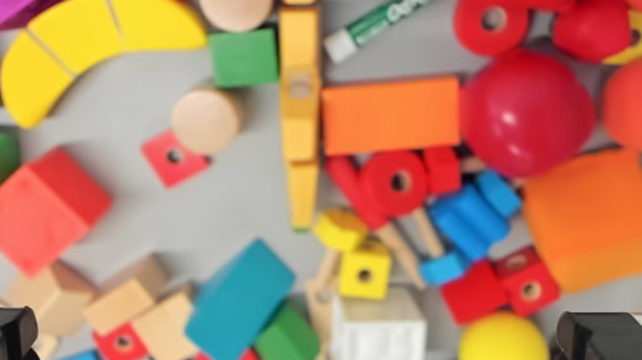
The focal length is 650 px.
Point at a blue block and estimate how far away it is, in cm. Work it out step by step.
Position in the image: (234, 305)
Edge pixels: (201, 348), (275, 254)
Size in the image = √((275 - 201)² + (348 - 254)²) = 120 px
True size ≈ 8.5 cm
Depth = focal length × true size / size in the image = 650 × 8.5 / 120 = 46.0 cm
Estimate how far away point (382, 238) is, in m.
0.460
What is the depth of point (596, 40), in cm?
40.4
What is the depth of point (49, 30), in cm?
39.7
